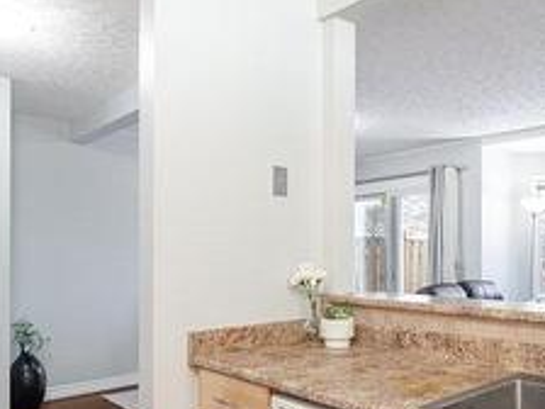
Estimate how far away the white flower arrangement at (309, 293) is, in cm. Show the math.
Edges: (314, 263), (308, 333)
True span ≈ 27.3 cm
Apparent span = √((314 - 308)² + (333 - 263)²) = 70 px
Focal length ≈ 530 px
Distance from the camera = focal length · true span / apparent span = 530 · 27.3 / 70 = 206.7 cm
